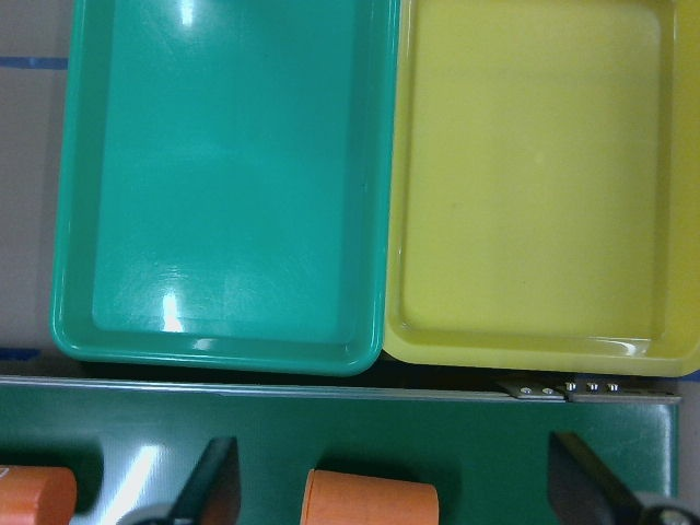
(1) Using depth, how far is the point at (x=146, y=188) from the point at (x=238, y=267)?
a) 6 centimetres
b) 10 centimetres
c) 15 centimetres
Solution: b
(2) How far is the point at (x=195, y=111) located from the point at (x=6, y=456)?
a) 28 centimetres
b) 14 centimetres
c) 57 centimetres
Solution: a
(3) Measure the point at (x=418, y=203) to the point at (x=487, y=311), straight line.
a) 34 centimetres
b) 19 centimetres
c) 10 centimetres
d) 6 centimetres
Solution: c
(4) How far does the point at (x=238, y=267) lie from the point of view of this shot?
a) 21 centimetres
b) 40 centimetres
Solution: b
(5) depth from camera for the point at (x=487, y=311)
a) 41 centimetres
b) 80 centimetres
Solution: a
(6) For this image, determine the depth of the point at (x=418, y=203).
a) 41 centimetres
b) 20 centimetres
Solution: a
